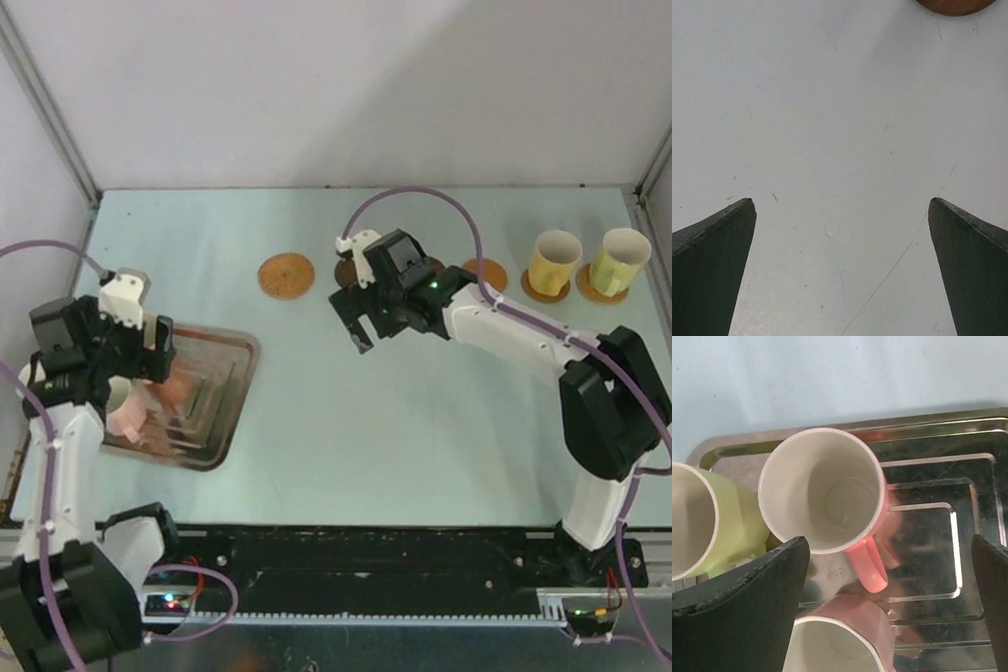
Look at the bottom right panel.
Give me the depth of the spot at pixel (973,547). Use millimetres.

Around 138 mm

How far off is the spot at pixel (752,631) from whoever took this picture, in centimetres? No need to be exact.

Around 10 cm

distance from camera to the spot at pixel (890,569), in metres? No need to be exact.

Around 0.28 m

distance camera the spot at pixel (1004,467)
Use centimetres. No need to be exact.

Around 26 cm

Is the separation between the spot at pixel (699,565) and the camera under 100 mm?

No

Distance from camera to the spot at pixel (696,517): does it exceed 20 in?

No

